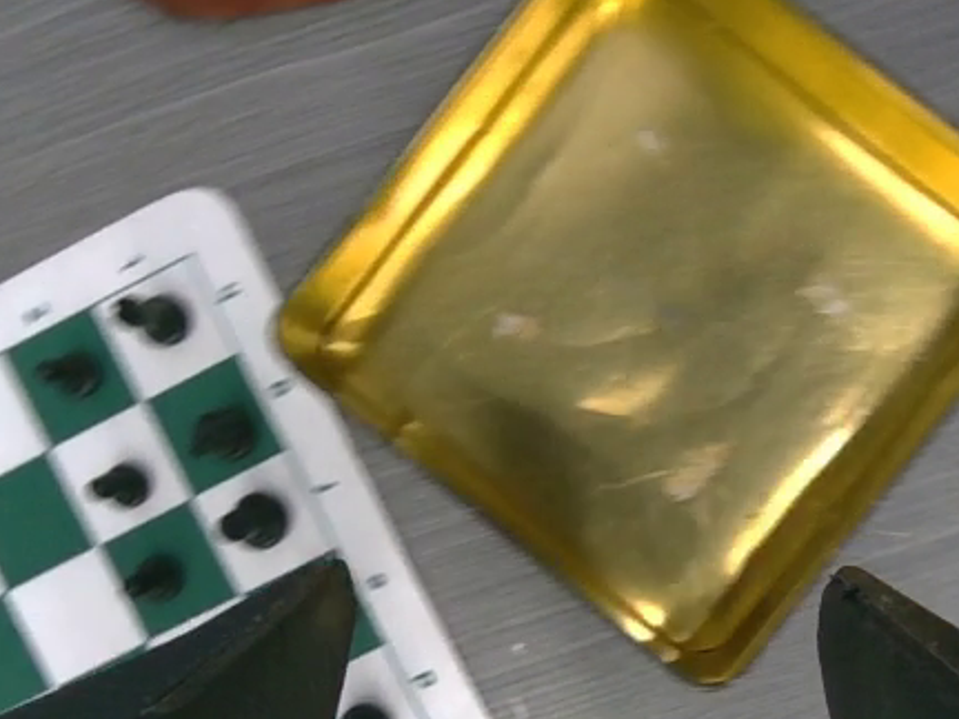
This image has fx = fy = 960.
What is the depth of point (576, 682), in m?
0.33
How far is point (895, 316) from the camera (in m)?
0.32
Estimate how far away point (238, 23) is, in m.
0.32
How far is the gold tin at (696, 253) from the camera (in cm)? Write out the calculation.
Real size ≈ 17.9 cm
Edge pixels: (491, 514), (854, 54)
Size in the image = √((854 − 491)² + (514 − 54)²) = 586 px
Distance from the camera = focal length × real size / size in the image = 960 × 17.9 / 586 = 29.3 cm
